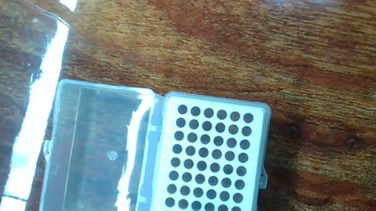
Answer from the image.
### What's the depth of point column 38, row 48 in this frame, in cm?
40.9 centimetres.

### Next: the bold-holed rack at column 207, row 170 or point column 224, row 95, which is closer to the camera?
The bold-holed rack at column 207, row 170.

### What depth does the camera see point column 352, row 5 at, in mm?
374 millimetres.

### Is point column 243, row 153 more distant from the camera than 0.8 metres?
No.

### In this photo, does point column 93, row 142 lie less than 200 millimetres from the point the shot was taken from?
No.

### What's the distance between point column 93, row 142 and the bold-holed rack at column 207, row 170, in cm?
12.5 centimetres.

